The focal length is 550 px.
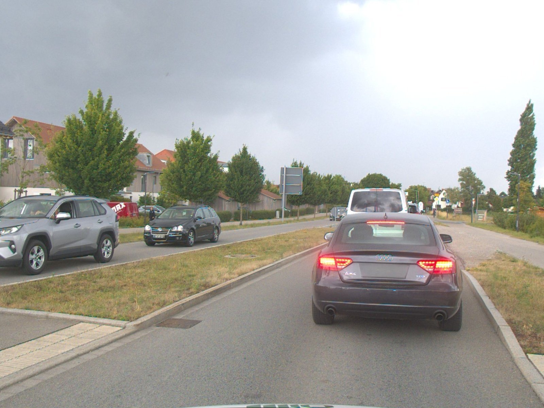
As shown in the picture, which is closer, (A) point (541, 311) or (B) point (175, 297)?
(A) point (541, 311)

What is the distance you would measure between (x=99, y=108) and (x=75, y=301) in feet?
68.8

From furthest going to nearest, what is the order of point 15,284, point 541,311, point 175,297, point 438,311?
point 15,284 → point 175,297 → point 541,311 → point 438,311

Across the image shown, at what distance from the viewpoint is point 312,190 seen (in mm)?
72146

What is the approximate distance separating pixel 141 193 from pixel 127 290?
68.4m

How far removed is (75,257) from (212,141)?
26781 mm

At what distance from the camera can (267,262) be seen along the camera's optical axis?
522 inches

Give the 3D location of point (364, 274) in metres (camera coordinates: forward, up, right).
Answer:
(6.02, -0.73, 1.01)

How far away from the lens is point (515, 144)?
7467 cm

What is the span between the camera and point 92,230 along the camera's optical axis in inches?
529

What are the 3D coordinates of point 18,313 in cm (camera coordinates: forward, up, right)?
(711, -136, -330)

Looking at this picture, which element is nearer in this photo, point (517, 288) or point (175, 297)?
point (175, 297)

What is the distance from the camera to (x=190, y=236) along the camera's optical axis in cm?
1975

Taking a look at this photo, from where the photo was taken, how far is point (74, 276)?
10.5m

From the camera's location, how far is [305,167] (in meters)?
73.0

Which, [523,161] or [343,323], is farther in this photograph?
[523,161]

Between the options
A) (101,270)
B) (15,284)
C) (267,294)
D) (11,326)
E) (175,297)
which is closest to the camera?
(11,326)

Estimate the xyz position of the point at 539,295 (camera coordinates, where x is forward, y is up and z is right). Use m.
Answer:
(8.93, -1.40, 4.30)

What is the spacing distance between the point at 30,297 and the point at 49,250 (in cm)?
348

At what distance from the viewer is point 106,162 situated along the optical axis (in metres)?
26.3

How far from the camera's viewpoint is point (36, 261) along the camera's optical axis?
11.4m

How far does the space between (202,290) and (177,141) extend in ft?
101

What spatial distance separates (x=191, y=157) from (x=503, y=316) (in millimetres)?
32224
